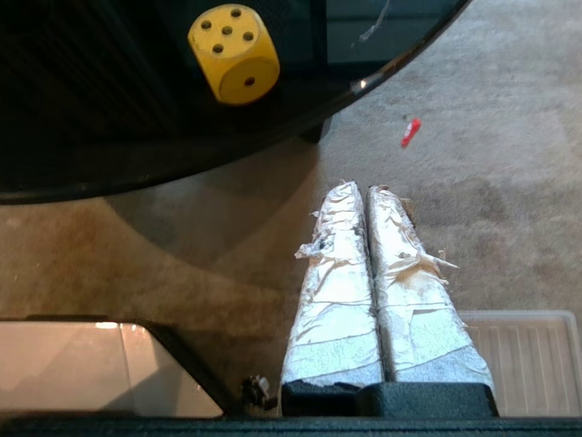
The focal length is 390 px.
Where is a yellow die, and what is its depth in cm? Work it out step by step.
Position in the image: (234, 53)
Edges: (202, 70), (270, 36)
Size in pixels = √((270 - 202)² + (70 - 36)²) = 76 px
Physical size ≈ 5.2 cm
Depth = focal length · physical size / size in pixels = 390 · 5.2 / 76 = 26.7 cm
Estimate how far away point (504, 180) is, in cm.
74.9
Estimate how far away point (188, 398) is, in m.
0.42
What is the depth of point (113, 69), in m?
0.31
